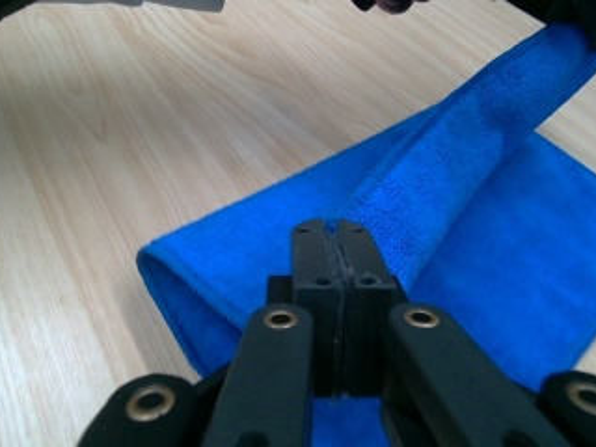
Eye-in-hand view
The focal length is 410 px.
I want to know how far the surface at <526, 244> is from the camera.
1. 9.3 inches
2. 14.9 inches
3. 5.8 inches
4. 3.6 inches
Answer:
1.
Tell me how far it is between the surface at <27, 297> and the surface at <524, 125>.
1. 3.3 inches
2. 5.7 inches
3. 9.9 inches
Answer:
3.
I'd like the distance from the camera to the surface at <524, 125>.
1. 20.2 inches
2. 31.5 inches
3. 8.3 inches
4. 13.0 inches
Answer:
3.
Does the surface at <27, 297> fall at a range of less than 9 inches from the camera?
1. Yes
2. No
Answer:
1.
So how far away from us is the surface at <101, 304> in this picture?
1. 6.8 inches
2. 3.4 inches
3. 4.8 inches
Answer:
1.
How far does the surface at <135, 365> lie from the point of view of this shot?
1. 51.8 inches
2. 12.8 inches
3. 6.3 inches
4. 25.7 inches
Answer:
3.
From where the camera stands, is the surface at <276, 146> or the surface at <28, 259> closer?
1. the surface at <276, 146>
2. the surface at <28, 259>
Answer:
2.
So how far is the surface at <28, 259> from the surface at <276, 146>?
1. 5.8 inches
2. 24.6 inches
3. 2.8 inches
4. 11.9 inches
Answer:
1.
